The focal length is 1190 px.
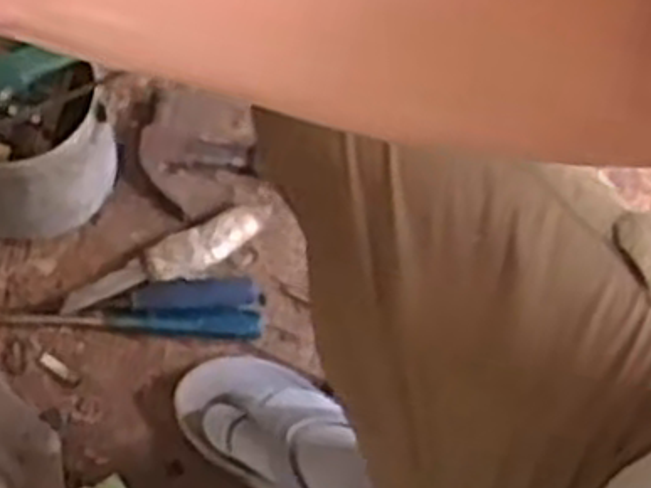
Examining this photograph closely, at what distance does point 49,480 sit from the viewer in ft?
3.25

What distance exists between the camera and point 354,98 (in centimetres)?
39.0

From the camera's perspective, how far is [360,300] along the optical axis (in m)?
0.65

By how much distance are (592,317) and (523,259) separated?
4.2 centimetres

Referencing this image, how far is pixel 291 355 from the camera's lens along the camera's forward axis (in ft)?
3.57

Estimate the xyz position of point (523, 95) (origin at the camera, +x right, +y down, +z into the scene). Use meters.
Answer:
(0.062, -0.048, 0.396)

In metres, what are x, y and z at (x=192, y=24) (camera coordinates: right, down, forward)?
(-0.041, -0.066, 0.358)

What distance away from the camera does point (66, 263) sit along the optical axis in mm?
1103

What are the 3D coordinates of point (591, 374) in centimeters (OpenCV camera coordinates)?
(12.4, 6.2, 59.0)

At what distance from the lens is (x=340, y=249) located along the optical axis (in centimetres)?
66.4

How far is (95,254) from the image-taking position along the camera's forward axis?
1095 mm

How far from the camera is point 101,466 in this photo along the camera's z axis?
3.353 ft

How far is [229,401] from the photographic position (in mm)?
1033
